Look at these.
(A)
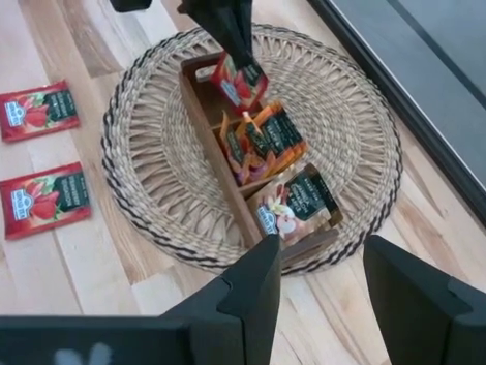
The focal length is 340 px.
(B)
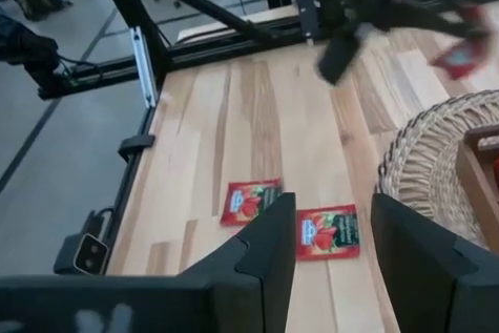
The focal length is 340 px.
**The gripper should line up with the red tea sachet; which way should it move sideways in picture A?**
Left

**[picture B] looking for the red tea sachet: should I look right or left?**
Right

